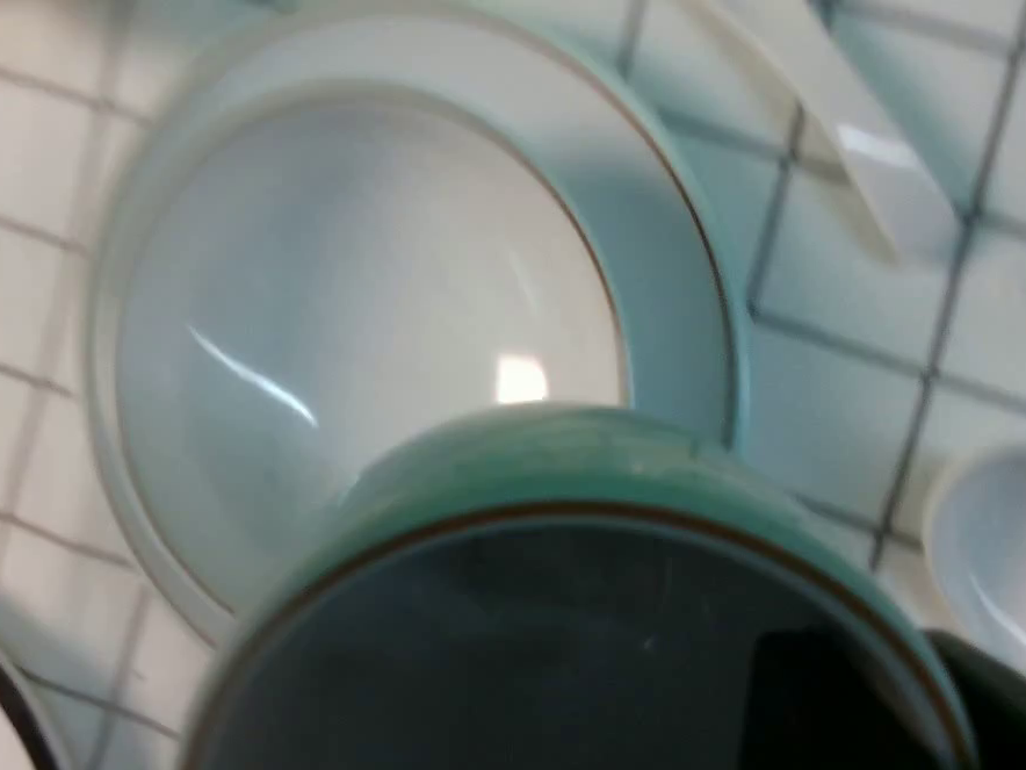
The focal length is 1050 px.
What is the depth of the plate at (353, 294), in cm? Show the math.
Actual span ≈ 17.0 cm
Opposite edges: (87, 388), (682, 168)
Span in the image = √((682 - 87)² + (388 - 168)²) = 634 px
Distance from the camera = focal length × actual span / span in the image = 1050 × 17.0 / 634 = 28.2 cm
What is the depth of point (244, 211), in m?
0.266
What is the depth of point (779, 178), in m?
0.275
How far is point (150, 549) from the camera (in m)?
0.291
